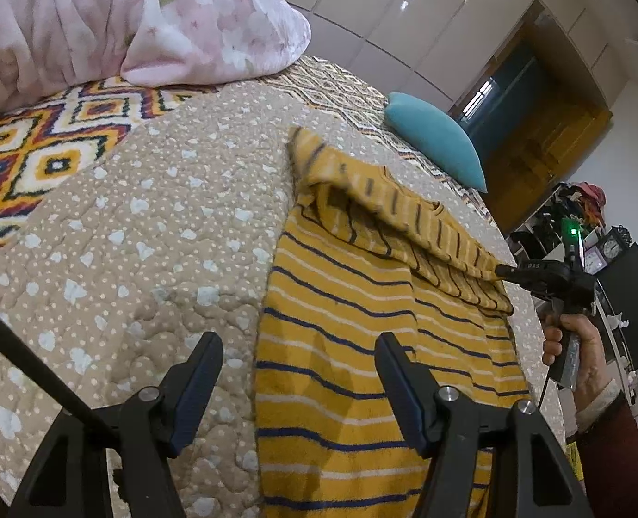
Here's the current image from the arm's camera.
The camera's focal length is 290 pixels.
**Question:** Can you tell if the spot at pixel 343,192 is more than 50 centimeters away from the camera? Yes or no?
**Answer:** No

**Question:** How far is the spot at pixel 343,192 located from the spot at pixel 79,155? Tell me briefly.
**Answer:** approx 27.9 centimeters

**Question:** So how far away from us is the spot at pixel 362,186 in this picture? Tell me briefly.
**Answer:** About 30.7 centimeters from the camera.

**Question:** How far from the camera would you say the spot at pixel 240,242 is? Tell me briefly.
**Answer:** Depth: 23.1 centimeters.

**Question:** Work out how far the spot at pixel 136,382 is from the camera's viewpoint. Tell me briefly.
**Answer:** 11.8 centimeters, roughly.

